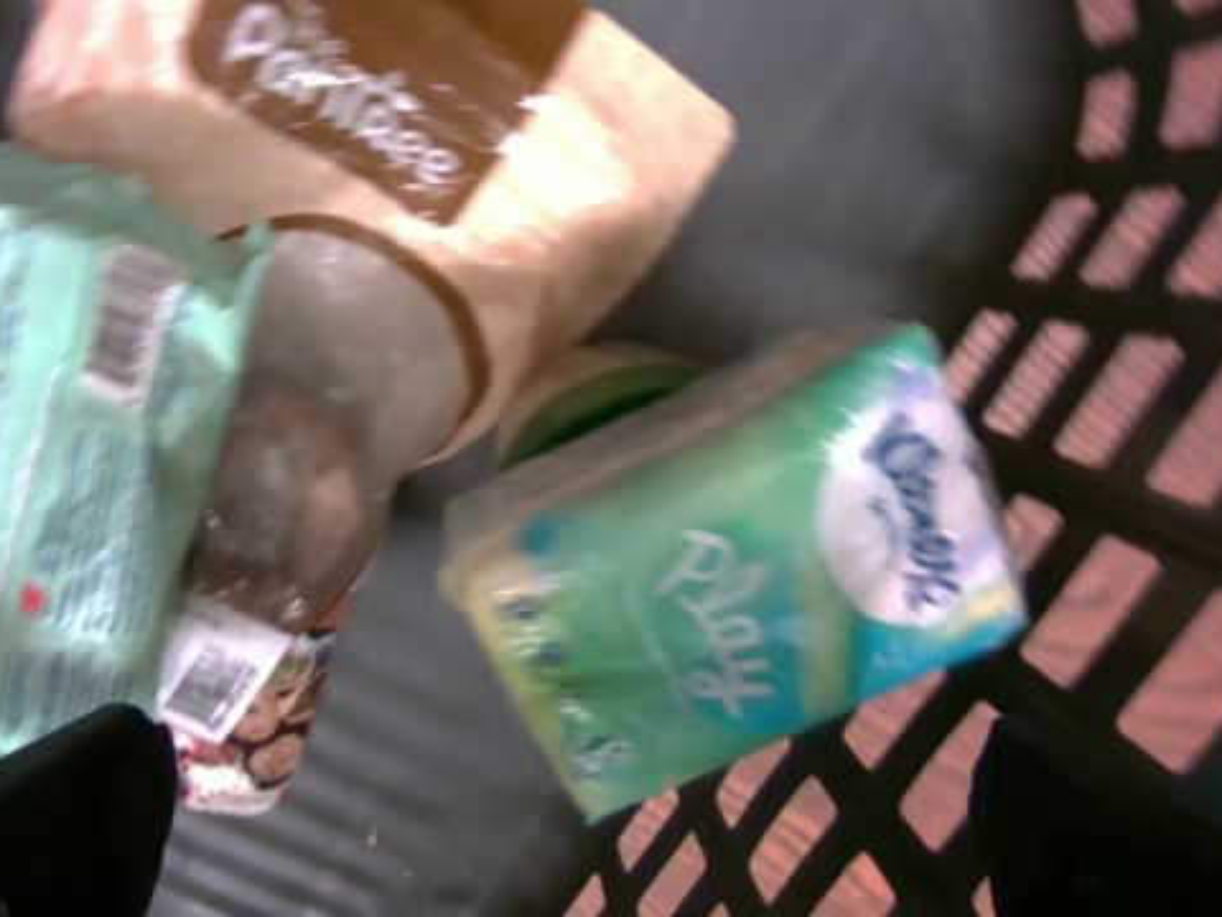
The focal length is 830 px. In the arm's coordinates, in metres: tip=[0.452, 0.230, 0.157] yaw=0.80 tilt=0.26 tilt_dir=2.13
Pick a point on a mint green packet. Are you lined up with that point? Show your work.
Mint green packet: at (42, 309)
Going straight down, the gripper lands at: (546, 674)
Offset right in the picture ~ -0.091 m
Offset up in the picture ~ 0.047 m
Picture right, in the arm's axes = (cos(yaw), sin(yaw)) = (cos(0.80), sin(0.80)) = (0.697, 0.717)
Picture up, in the arm's axes = (-sin(yaw), cos(yaw)) = (-0.717, 0.697)
Move = offset right * picture right + offset up * picture up = -0.091 * (0.697, 0.717) + 0.047 * (-0.717, 0.697) = (-0.097, -0.032) m
Target = tip + move = (0.452, 0.230) + (-0.097, -0.032) = (0.355, 0.198) m
Distance to move = sqrt((-0.097)**2 + (-0.032)**2) = 0.102 m
Lined up (within 0.02 m)? 0.102 >= 0.02, so no
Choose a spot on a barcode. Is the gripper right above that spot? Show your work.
Barcode: at (143, 276)
Going straight down, the gripper lands at: (546, 674)
Offset right in the picture ~ -0.071 m
Offset up in the picture ~ 0.053 m
Picture right, in the arm's axes = (cos(yaw), sin(yaw)) = (cos(0.80), sin(0.80)) = (0.697, 0.717)
Picture up, in the arm's axes = (-sin(yaw), cos(yaw)) = (-0.717, 0.697)
Move = offset right * picture right + offset up * picture up = -0.071 * (0.697, 0.717) + 0.053 * (-0.717, 0.697) = (-0.087, -0.014) m
Target = tip + move = (0.452, 0.230) + (-0.087, -0.014) = (0.365, 0.216) m
Distance to move = sqrt((-0.087)**2 + (-0.014)**2) = 0.088 m
Lined up (within 0.02 m)? 0.088 >= 0.02, so no
